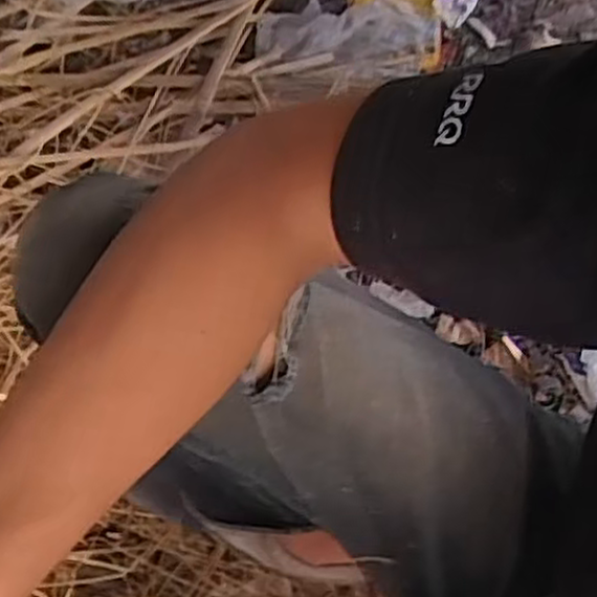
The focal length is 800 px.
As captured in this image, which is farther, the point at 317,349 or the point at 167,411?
the point at 317,349

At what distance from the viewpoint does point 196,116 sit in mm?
1035

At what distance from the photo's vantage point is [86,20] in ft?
3.514

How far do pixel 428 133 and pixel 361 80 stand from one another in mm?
787

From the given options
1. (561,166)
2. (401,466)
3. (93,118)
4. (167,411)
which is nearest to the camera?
(561,166)

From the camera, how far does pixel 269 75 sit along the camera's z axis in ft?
3.445

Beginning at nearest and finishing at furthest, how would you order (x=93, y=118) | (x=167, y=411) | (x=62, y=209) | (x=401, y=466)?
(x=167, y=411) < (x=62, y=209) < (x=401, y=466) < (x=93, y=118)

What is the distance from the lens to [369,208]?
1.091 feet

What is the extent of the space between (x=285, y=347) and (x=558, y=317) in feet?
0.494

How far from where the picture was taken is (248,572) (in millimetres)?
826

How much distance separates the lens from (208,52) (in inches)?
42.19

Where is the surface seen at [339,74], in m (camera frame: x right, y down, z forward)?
(0.055, -0.291, 1.061)

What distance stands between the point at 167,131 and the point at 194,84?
0.235ft

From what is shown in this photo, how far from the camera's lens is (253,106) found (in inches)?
41.23

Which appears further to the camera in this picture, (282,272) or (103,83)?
(103,83)

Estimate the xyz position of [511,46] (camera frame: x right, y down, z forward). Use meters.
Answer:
(0.287, -0.337, 1.088)

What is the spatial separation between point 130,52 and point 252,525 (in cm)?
65.7

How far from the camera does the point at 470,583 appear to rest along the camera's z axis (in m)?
0.501

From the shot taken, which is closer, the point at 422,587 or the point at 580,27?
the point at 422,587

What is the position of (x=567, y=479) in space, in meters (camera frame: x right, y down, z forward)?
(0.174, 0.117, 0.507)

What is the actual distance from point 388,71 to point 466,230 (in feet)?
2.637

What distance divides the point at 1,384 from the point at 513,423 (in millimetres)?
592

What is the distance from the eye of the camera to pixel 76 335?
333mm
